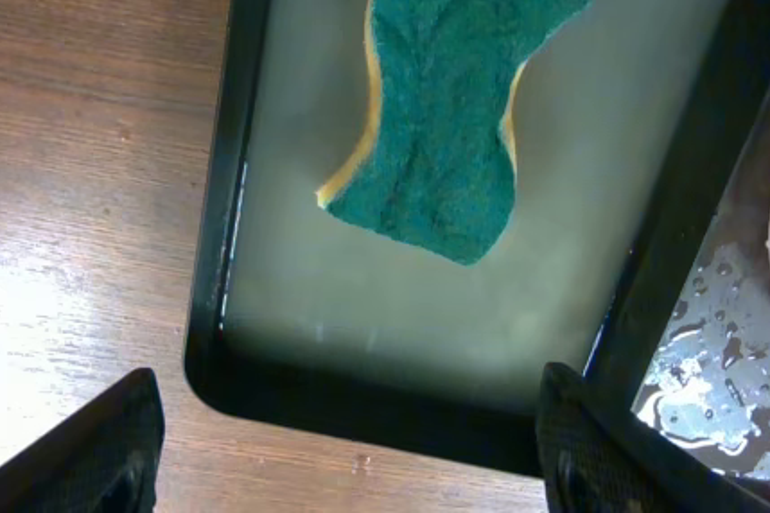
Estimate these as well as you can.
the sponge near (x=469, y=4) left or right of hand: right
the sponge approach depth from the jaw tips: 0.140 m
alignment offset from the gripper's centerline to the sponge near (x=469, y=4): right 0.041 m, up 0.041 m
